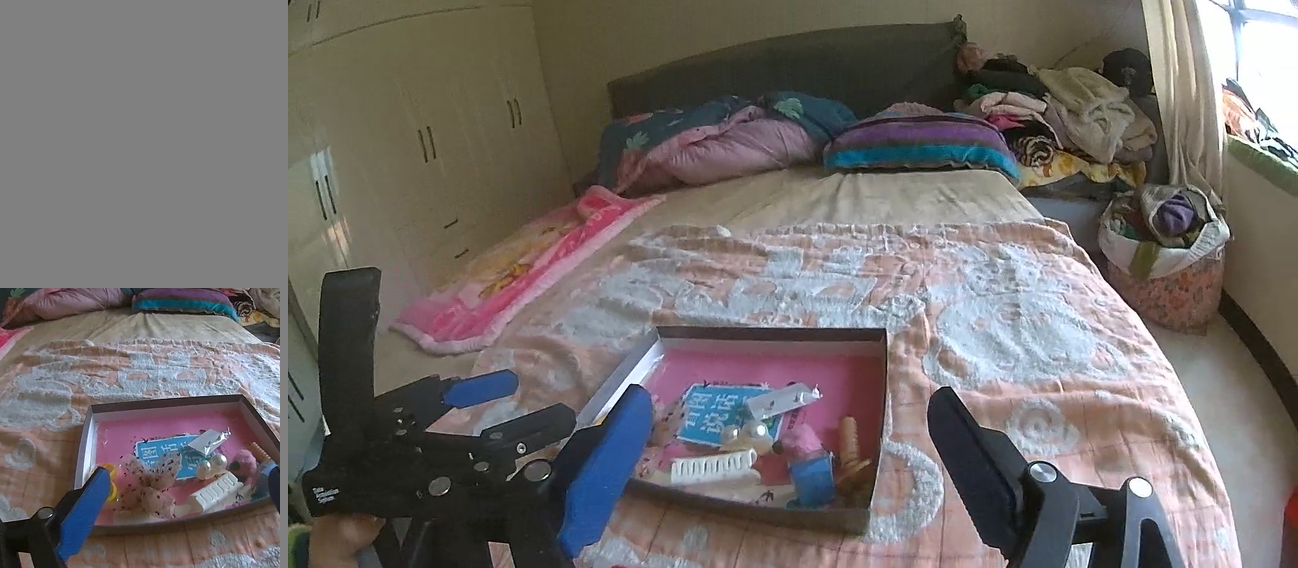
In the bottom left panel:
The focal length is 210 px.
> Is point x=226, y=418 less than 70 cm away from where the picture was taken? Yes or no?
Yes
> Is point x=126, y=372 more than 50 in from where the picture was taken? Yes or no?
No
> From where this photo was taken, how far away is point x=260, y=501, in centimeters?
It's roughly 22.3 cm from the lens.
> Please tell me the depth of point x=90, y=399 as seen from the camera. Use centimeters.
45.0 cm, roughly.
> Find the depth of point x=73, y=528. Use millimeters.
80 mm, roughly.
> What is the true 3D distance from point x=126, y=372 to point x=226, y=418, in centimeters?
About 28.3 cm, straight-line.
